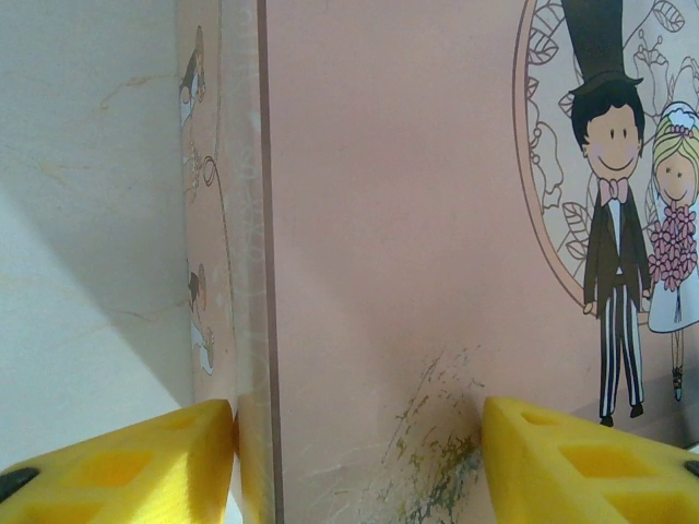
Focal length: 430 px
which nearer the spot at (116,15) vs the spot at (482,18): The spot at (482,18).
which nearer the spot at (145,250) vs the spot at (320,130): The spot at (320,130).
which nearer the spot at (431,217) vs the spot at (106,233): The spot at (431,217).
depth of the spot at (382,150): 81 millimeters.
point-to-point distance the spot at (145,250)–the spot at (482,18): 115 millimeters.
